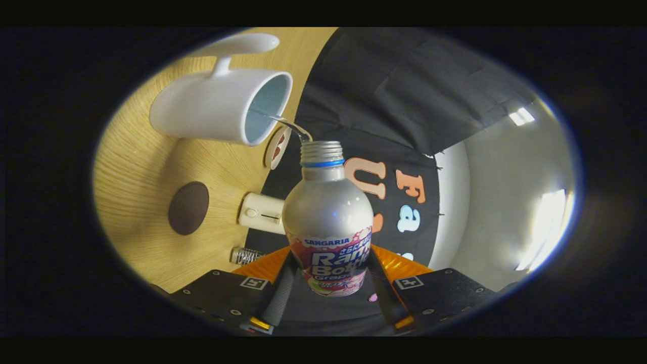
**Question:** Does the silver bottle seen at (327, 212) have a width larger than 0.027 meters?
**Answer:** Yes.

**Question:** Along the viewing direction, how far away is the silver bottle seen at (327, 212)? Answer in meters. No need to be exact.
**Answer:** About 0.09 meters.

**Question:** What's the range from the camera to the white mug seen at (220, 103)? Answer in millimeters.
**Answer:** About 64 millimeters.

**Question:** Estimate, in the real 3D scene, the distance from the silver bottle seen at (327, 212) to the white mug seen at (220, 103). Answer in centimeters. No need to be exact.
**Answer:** About 9 centimeters.

